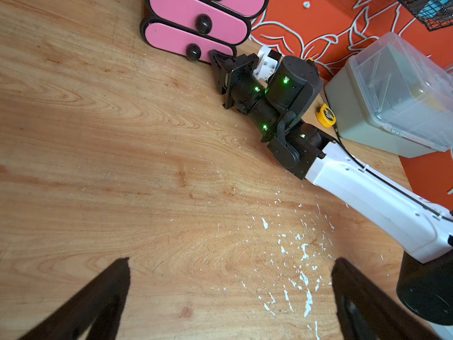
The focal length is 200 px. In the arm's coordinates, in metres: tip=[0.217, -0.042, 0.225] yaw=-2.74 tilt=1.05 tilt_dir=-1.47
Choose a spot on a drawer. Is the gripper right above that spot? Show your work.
Drawer: pixel (171, 5)
Spot straight below the gripper: (150, 270)
Error right in the picture ≈ -0.047 m (measured parallel to the ground, though from here the point appears right of the landing spot)
Error up in the picture ≈ 0.360 m
Picture right, in the arm's axes = (cos(yaw), sin(yaw)) = (cos(-2.74), sin(-2.74)) = (-0.920, -0.391)
Picture up, in the arm's axes = (-sin(yaw), cos(yaw)) = (0.391, -0.920)
Move = error right × picture right + error up × picture up = -0.047 × (-0.920, -0.391) + 0.360 × (0.391, -0.920) = (0.184, -0.313) m
New position = tip + move = (0.217, -0.042) + (0.184, -0.313) = (0.401, -0.355) m
Length of the move = √(0.184² + (-0.313)²) = 0.363 m
Lined up (within 0.02 m)? 0.363 ≥ 0.02, so no
